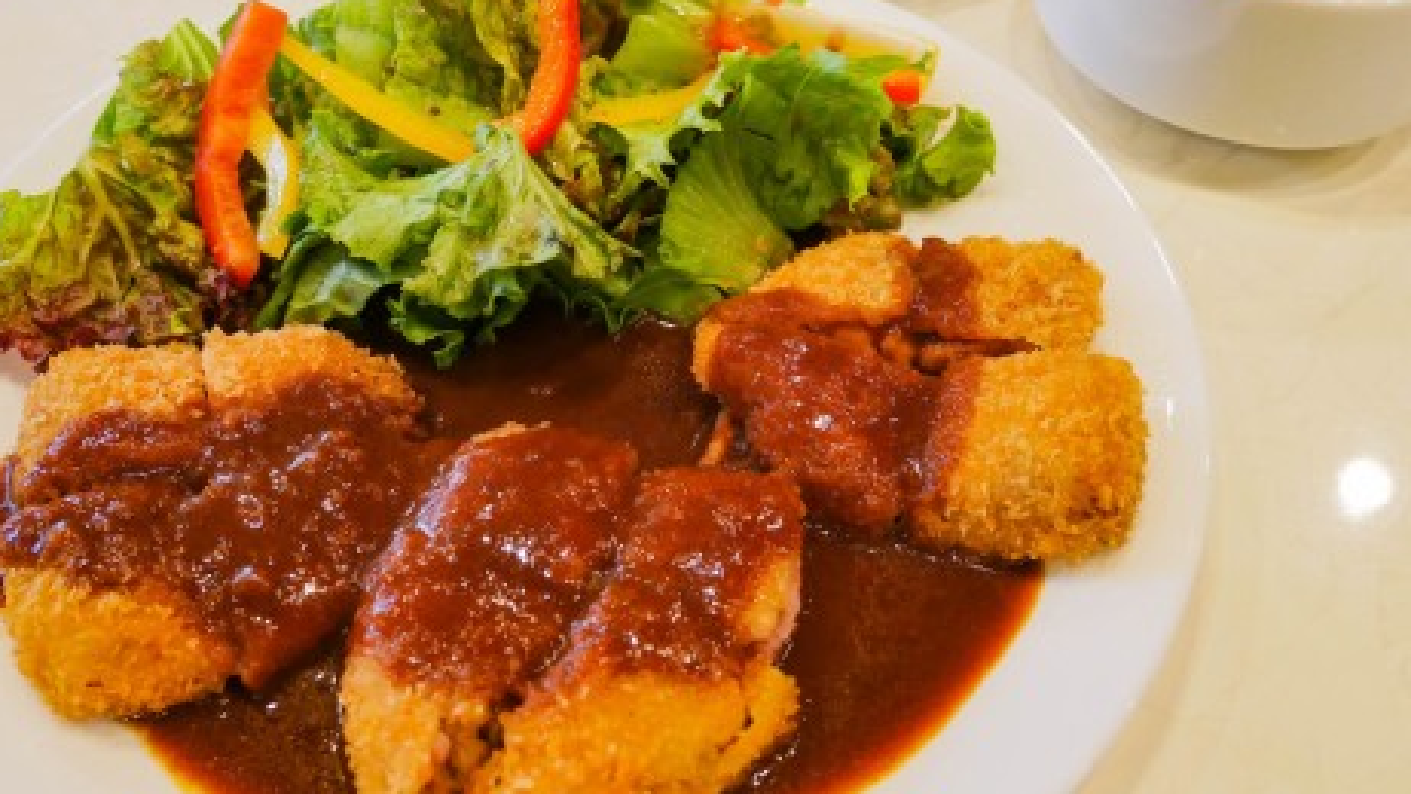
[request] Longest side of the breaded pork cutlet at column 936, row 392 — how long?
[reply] Roughly 89 millimetres.
